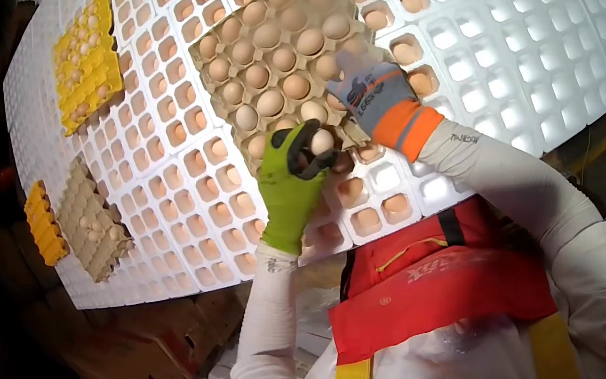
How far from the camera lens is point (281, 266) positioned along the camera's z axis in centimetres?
35.7

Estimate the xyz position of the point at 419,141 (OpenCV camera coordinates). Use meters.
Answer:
(0.125, -0.049, 0.289)

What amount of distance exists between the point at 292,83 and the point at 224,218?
1.013 ft

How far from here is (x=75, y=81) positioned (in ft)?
1.778

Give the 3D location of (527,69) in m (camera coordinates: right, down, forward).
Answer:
(0.425, -0.206, 0.383)

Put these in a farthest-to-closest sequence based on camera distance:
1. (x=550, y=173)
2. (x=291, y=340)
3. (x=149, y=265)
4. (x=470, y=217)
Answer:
(x=149, y=265)
(x=470, y=217)
(x=291, y=340)
(x=550, y=173)

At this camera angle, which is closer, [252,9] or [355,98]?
[355,98]

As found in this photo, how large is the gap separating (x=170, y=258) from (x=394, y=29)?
2.215 feet

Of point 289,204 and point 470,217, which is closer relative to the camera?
point 289,204

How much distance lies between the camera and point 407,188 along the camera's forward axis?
1.449 feet

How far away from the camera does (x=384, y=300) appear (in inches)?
10.94

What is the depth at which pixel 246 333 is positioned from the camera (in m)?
0.368

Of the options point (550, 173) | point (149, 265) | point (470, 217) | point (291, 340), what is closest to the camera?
point (550, 173)

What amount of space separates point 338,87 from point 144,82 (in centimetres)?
44.5

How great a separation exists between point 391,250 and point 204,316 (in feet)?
4.278

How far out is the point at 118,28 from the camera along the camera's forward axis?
1.693 feet

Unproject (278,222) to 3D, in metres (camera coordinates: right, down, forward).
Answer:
(-0.031, 0.042, 0.363)

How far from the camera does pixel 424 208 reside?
447 mm

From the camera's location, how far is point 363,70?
0.307 m

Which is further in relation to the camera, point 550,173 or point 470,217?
point 470,217

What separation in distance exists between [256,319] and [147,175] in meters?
0.405

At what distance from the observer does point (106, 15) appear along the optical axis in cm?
49.6

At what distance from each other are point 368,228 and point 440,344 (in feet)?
1.120
